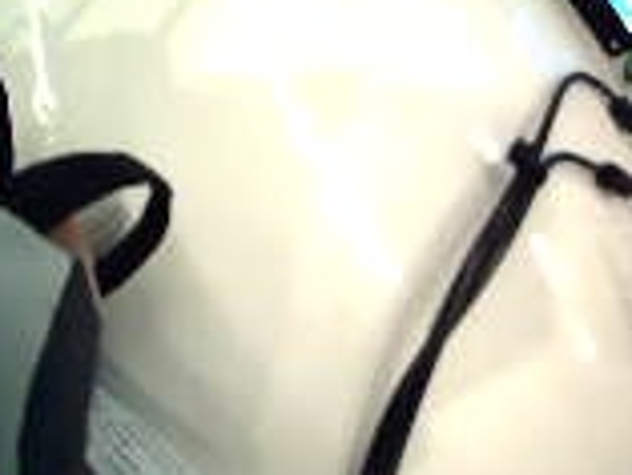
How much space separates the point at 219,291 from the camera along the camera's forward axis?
0.286 feet

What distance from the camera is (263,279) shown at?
0.292 feet

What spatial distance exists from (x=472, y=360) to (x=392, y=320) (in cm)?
3.7

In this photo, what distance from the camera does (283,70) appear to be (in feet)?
0.299

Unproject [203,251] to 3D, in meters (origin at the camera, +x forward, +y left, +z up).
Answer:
(0.086, 0.030, -0.005)

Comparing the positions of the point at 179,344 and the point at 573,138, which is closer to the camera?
the point at 179,344

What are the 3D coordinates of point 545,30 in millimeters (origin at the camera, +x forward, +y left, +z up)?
(115, -114, 103)

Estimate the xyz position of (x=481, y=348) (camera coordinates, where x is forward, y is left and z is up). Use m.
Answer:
(0.103, -0.055, -0.042)

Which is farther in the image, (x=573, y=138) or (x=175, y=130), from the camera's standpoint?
(x=573, y=138)

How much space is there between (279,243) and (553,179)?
11.3 centimetres

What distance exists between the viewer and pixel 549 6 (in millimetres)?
115

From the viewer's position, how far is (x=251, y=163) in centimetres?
8.9

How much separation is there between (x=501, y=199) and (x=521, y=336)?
2.18 inches

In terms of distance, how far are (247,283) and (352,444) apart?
0.059 metres

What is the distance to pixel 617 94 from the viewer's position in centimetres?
12.1

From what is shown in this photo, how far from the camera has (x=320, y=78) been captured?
0.307 ft

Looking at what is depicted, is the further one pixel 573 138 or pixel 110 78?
pixel 573 138

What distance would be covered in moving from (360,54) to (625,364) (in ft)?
0.698

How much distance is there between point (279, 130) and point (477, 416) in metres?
0.120

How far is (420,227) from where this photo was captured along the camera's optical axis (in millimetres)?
99

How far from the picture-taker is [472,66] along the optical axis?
105mm
